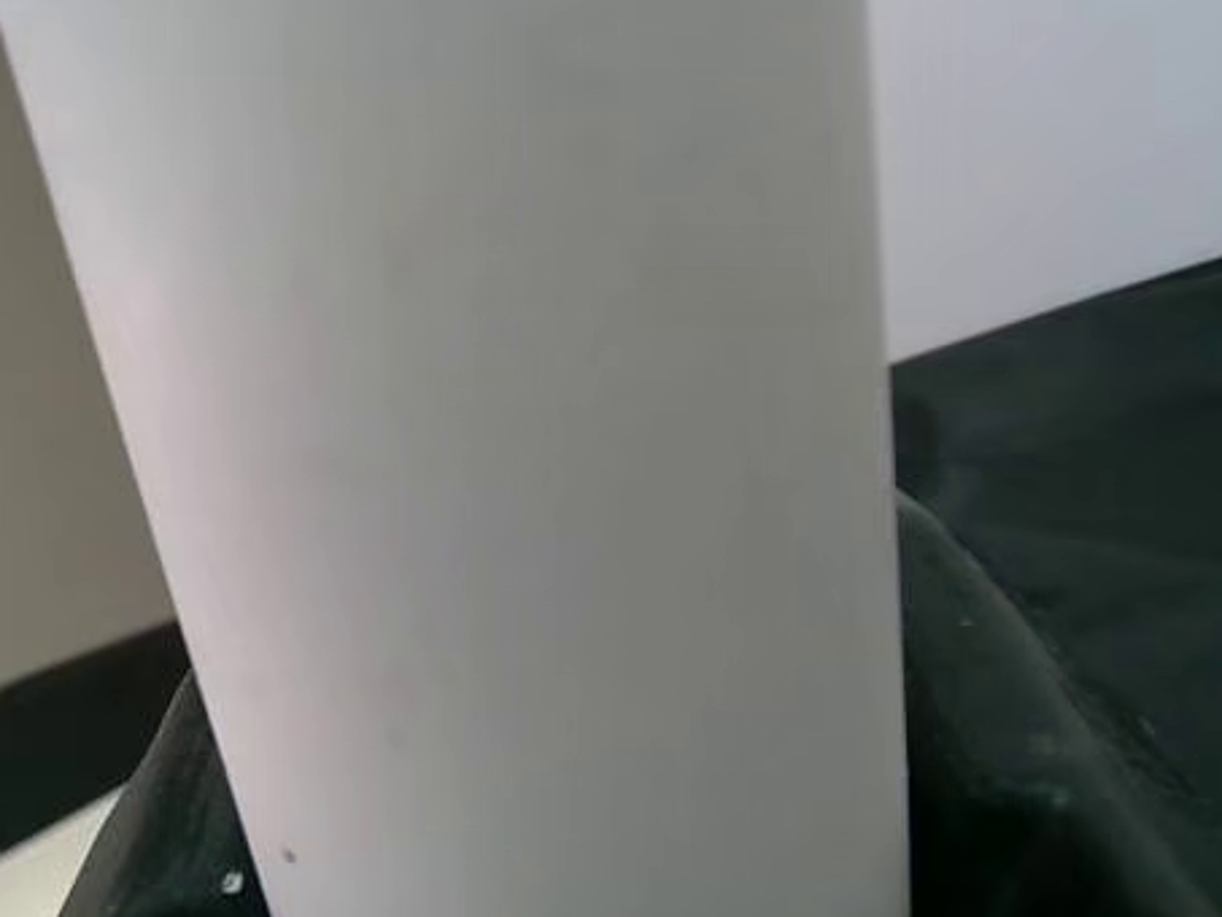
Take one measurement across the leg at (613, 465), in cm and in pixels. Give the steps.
True size ≈ 4.3 cm
Edges: (141, 491), (889, 451)
Size in the image = √((889 - 141)² + (491 - 451)²) = 749 px
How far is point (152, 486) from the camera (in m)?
0.062
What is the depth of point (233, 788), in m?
0.063
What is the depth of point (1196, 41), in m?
0.387
